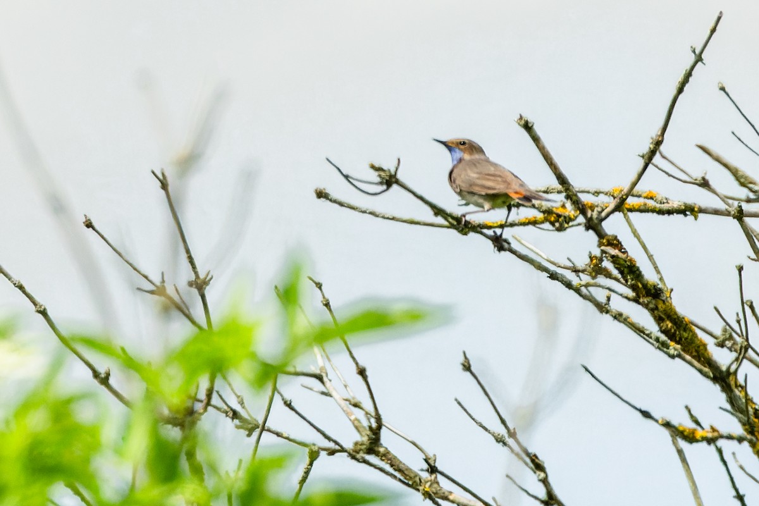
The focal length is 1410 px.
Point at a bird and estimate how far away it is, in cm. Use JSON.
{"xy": [484, 179], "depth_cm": 136.9}
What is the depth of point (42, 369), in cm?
57.2
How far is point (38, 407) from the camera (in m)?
0.57
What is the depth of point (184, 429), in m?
0.57
